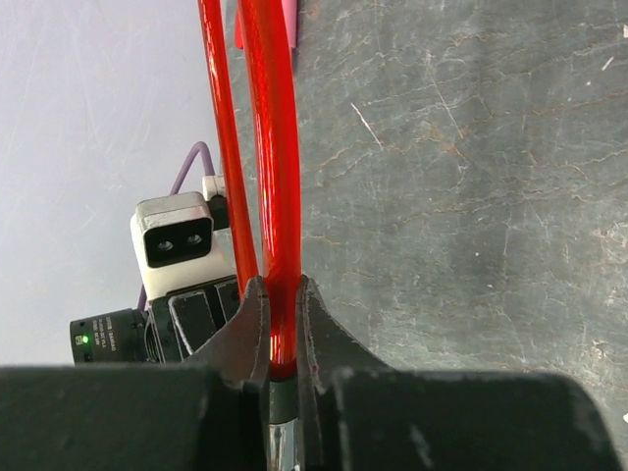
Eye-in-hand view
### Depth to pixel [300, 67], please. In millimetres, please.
I'd estimate 518 mm.

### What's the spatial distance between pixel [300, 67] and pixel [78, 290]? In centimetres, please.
Best guess: 53.2 cm.

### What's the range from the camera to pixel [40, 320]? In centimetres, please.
That's 68.7 cm.

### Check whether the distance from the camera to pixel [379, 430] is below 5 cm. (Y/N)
Y.

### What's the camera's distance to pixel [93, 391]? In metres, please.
0.032 m.

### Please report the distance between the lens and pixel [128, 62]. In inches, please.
Depth: 26.7 in.

